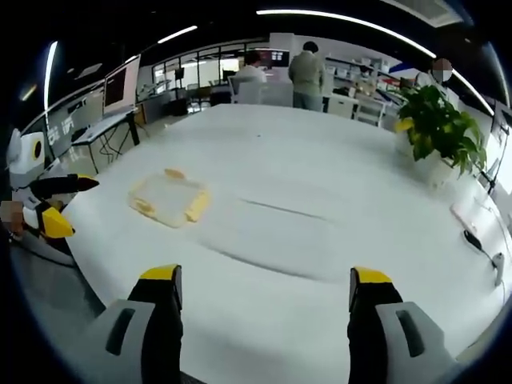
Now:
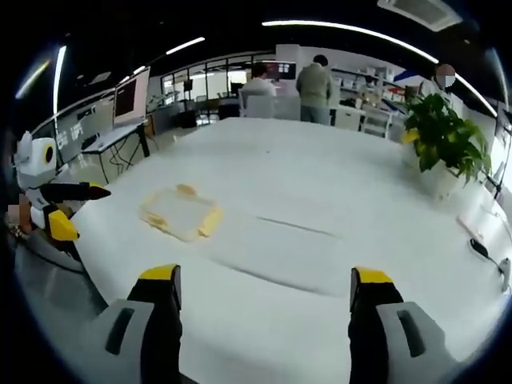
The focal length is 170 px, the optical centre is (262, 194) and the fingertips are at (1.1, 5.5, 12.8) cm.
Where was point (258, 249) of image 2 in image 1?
[248, 233]
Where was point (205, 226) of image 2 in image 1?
[192, 210]
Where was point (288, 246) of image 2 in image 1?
[279, 231]
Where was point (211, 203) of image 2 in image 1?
[199, 186]
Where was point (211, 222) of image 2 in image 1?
[199, 205]
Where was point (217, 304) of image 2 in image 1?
[208, 291]
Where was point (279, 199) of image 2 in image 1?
[270, 183]
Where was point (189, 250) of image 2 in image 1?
[177, 235]
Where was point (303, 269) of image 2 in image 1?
[296, 254]
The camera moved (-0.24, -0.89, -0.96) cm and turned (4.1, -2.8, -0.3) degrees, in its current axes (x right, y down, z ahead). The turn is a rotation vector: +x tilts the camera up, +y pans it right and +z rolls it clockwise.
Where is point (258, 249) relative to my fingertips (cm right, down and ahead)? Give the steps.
In image 1: (248, 233)
Lens distortion: small
With the camera's turn undone = (248, 233) rotated by (-4.1, 2.8, 0.3) degrees = (256, 246)
Parallax in y = 246 - 249 = -3 px, too small to triangulate
Estimated depth ≈ 24.9 cm
Right of the camera ≈ -0.6 cm
Down from the camera ≈ 8.3 cm
Offset = (right, down, depth) - fingertips = (-0.6, 8.3, 24.9) - (1.1, 5.5, 12.8) = (-1.7, 2.8, 12.1) cm
If I closed now, would that point be between the fingertips? no
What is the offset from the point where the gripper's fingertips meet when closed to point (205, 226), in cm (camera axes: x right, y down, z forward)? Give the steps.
In image 1: (192, 210)
Lens distortion: small
With the camera's turn undone = (192, 210) rotated by (-4.1, 2.8, 0.3) degrees = (201, 222)
Parallax in x = 201 - 205 = -4 px, too small to triangulate
Estimated depth ≈ 28.5 cm
Right of the camera ≈ -10.1 cm
Down from the camera ≈ 5.7 cm
Offset = (right, down, depth) - fingertips = (-10.1, 5.7, 28.5) - (1.1, 5.5, 12.8) = (-11.2, 0.2, 15.7) cm
If I closed now, would that point be between the fingertips? no
